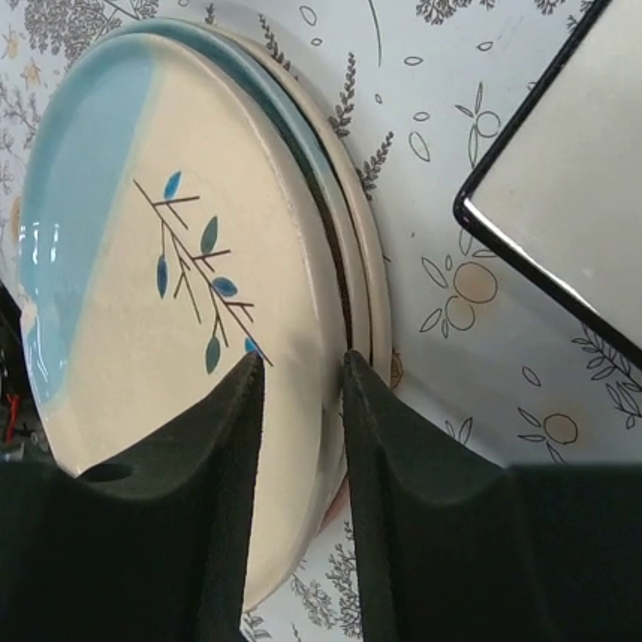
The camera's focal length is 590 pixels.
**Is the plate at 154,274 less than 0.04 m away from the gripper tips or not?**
No

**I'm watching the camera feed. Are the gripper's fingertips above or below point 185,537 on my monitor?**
Above

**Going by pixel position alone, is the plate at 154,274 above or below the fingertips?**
Above

